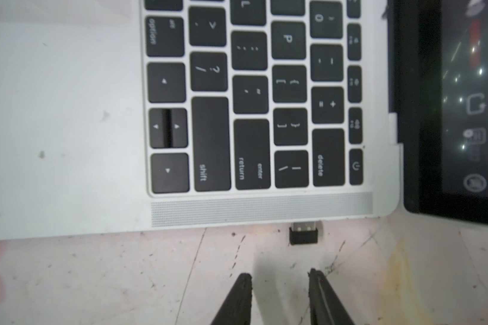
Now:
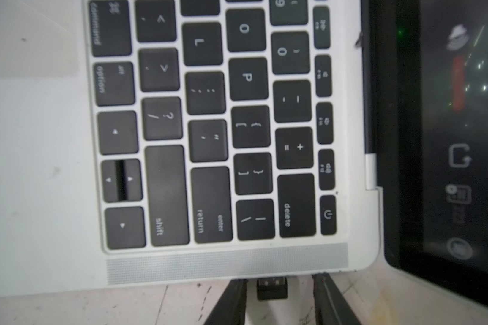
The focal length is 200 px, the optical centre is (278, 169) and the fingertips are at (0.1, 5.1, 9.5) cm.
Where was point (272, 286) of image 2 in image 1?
[305, 231]
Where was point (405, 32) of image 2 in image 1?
[427, 3]
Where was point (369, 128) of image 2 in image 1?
[393, 90]
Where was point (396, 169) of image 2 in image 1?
[417, 123]
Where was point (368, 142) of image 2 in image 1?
[391, 102]
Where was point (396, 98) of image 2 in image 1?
[417, 64]
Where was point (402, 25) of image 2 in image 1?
out of view
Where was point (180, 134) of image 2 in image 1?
[225, 86]
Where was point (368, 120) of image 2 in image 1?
[392, 83]
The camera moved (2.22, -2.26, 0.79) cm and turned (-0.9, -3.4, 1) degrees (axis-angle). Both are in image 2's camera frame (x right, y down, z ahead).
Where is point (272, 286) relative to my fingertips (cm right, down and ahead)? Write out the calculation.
In image 1: (305, 231)
Lens distortion: small
Corrected for the turn = (305, 231) rotated by (0.9, 3.4, -1) degrees = (318, 228)
Disparity in y = 228 - 286 = -58 px
Pixels from centre = 228 - 169 = 59 px
Depth = (focal length · move down - pixels from centre · move ahead) / disparity = (200 · (-2.26) - 59 · 0.79) / (-58) = (-452 - 46.61) / (-58) = -498.61 / (-58) = 8.6 cm
Right of the camera ≈ -0.3 cm
Down from the camera ≈ 4.7 cm
From the fingertips = (right, down, depth) - fingertips = (-0.3, 4.7, 8.6) - (0.1, 5.1, 9.5) = (-0.4, -0.4, -0.9) cm
Between the fingers? yes
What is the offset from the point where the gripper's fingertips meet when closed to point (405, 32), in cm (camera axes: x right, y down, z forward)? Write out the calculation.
In image 1: (427, 3)
Lens distortion: small
Corrected for the turn = (427, 3) rotated by (0.9, 3.4, -1) degrees = (445, -13)
Disparity in y = -13 - 32 = -45 px
Pixels from centre = -13 - 169 = -182 px
Depth = (focal length · move down - pixels from centre · move ahead) / disparity = (200 · (-2.26) - (-182) · 0.79) / (-45) = (-452 - (-143.78)) / (-45) = -308.22 / (-45) = 6.8 cm
Right of the camera ≈ 4.4 cm
Down from the camera ≈ -4.4 cm
From the fingertips = (right, down, depth) - fingertips = (4.4, -4.4, 6.8) - (0.1, 5.1, 9.5) = (4.3, -9.5, -2.7) cm
Between the fingers? no
